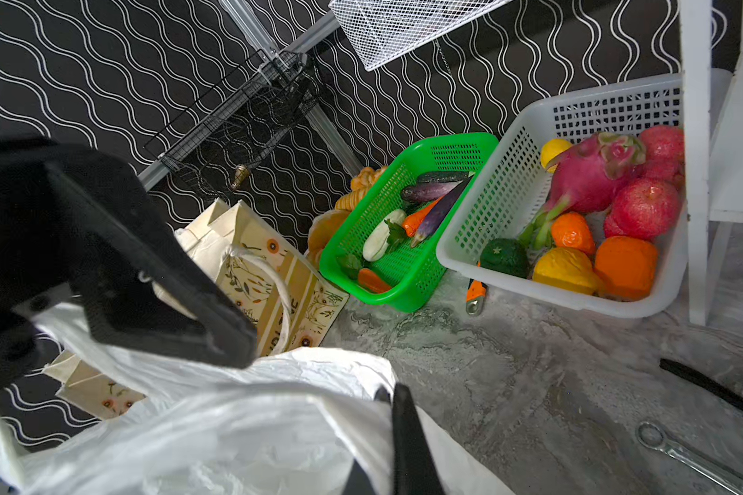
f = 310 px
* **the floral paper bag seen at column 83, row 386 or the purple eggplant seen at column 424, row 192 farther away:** purple eggplant
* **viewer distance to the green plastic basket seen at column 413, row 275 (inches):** 18
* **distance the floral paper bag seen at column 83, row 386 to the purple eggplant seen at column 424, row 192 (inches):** 23
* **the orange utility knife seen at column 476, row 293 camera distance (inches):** 19
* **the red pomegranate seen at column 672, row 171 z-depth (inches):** 15
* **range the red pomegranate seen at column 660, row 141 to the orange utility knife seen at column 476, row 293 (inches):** 12
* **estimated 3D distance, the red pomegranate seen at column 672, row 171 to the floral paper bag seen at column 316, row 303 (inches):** 23
